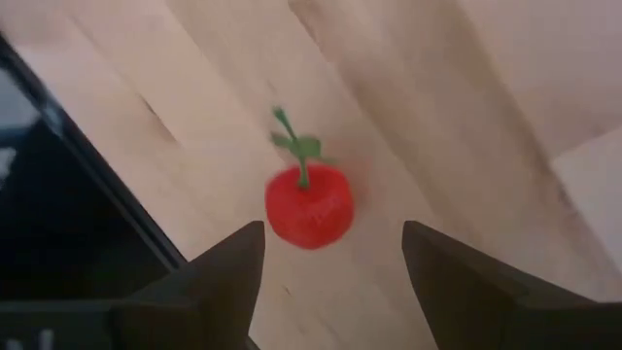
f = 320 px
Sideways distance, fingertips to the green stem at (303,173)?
Looks like 0.013 m to the left.
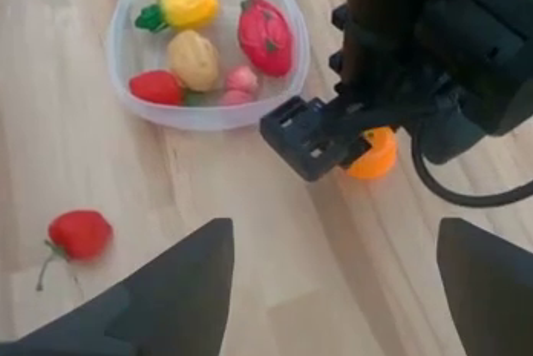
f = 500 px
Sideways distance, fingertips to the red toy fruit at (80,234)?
Looks like 0.173 m to the left.
